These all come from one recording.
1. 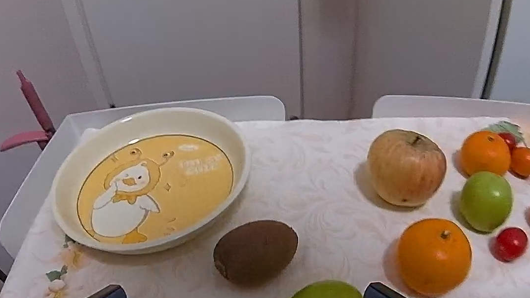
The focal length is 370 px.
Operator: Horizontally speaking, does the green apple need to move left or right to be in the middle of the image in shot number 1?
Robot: Left
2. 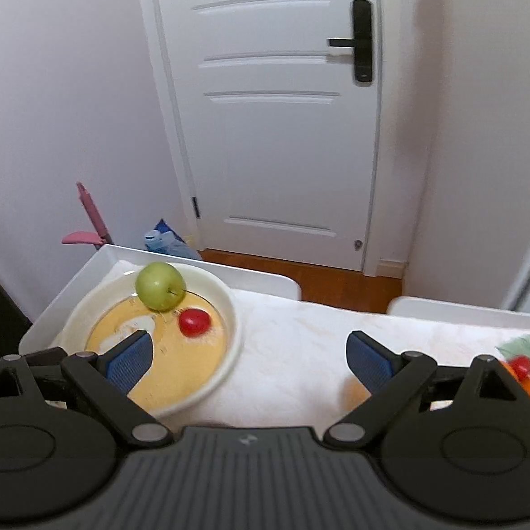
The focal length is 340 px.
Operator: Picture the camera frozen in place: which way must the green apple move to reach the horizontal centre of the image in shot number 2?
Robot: Right
